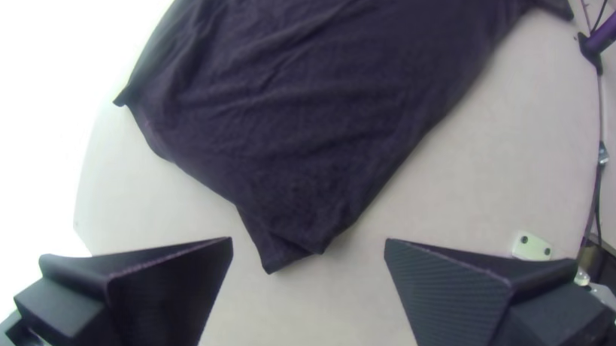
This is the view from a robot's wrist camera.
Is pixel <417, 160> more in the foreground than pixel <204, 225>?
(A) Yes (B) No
A
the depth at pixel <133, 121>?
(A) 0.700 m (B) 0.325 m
B
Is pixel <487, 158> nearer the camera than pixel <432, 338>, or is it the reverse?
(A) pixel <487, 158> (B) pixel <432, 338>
B
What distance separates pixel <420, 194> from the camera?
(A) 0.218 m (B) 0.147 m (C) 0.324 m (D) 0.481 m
A
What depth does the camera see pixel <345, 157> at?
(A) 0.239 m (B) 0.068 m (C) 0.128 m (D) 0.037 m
A
